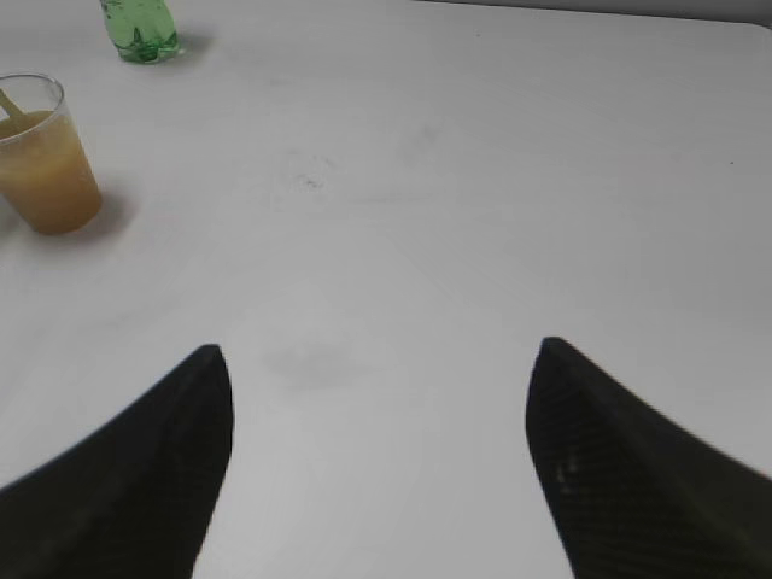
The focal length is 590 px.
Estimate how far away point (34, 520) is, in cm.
6.4
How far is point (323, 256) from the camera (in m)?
0.41
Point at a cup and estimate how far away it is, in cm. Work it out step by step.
Location: (47, 156)
Opposite edges: (51, 77), (51, 234)
Span in the image = 234 - 77 = 157 px
Actual span ≈ 10.8 cm
Depth = focal length · actual span / span in the image = 590 · 10.8 / 157 = 40.6 cm
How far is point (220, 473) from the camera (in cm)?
11.2
